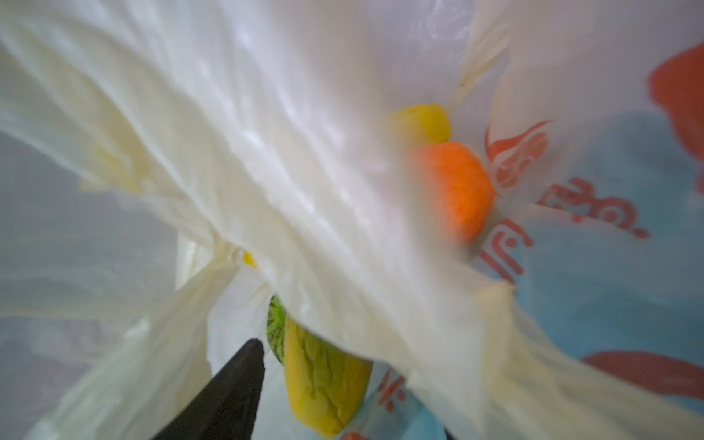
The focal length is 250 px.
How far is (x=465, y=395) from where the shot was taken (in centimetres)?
7.2

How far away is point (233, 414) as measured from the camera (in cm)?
7.4

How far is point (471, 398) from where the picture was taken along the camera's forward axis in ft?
0.226

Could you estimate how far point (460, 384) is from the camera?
77 mm

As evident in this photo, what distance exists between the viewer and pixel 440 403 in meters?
0.089

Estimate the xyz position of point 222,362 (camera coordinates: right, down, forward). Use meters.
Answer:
(-0.115, 0.127, 0.223)

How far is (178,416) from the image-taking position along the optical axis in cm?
6.0

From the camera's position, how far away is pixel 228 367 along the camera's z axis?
7.6cm

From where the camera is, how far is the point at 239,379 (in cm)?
7.4

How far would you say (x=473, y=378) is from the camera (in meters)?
0.081
